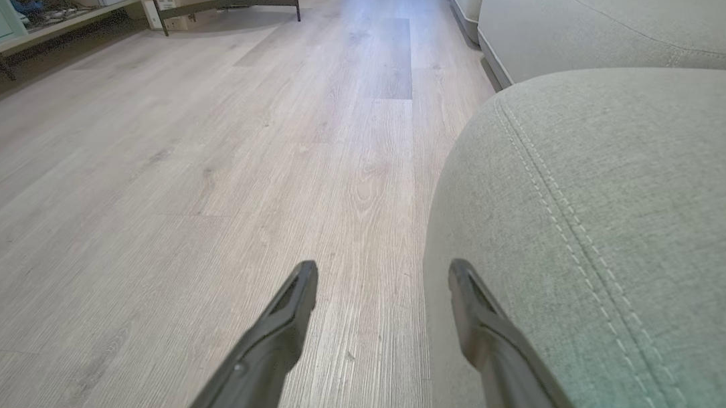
Between the seat at 621,210 and the spot at 536,150, what's closest to the camera? Answer: the seat at 621,210
Do you think the spot at 287,22 or the spot at 560,356 is closer to the camera? Answer: the spot at 560,356
Tell me how far it is between the seat at 621,210 and the spot at 203,233. Answer: about 677 millimetres
Distance of the spot at 331,32 from camera < 930 millimetres? Answer: no
The spot at 193,163 is how far from the camera? Answer: about 871 millimetres
How far does the spot at 203,233 lie from the point of view of this shot? Answer: about 671 millimetres
Tell me if the spot at 381,252 is nearer to the camera than 870 millimetres. Answer: yes
So how far is the spot at 536,150 from the spot at 560,356? Answer: about 135 millimetres
